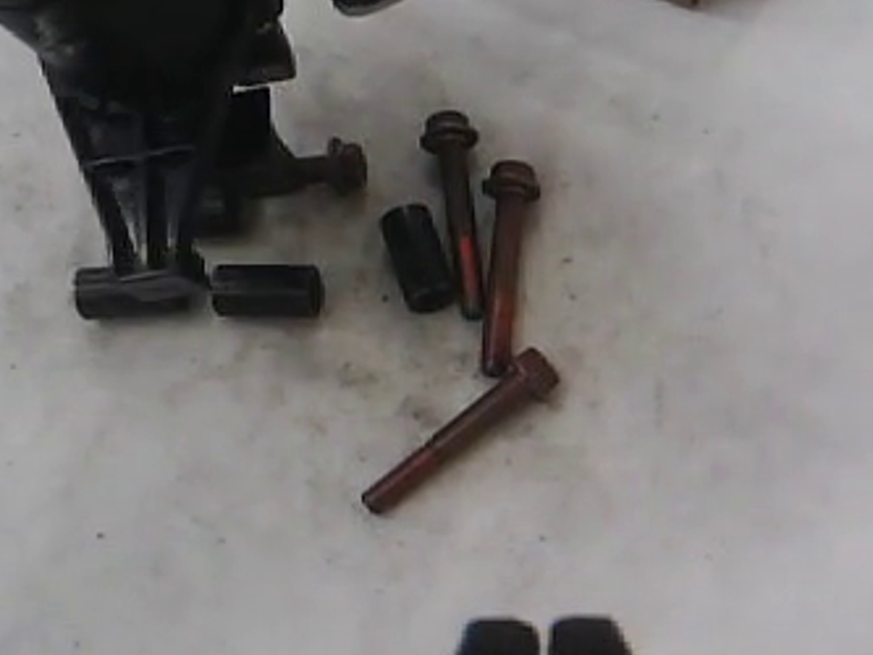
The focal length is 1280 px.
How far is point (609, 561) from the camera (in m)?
0.401
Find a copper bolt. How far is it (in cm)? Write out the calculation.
Position in the image: (530, 378)
Opposite edges: (378, 514), (548, 362)
Size in the image = √((548 - 378)² + (514 - 362)²) = 228 px
Actual size ≈ 7.3 cm
Depth = focal length · actual size / size in the image = 1280 · 7.3 / 228 = 41.0 cm
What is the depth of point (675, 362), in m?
0.422
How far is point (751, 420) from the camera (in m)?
0.413
